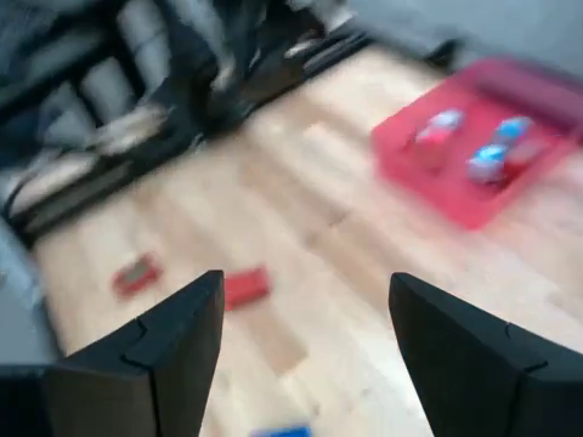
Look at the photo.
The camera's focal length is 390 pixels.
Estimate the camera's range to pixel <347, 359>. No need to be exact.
~432 millimeters
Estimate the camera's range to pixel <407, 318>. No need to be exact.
~96 millimeters
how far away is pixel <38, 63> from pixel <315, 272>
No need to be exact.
~787 millimeters
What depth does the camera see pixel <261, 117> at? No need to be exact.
~715 millimeters
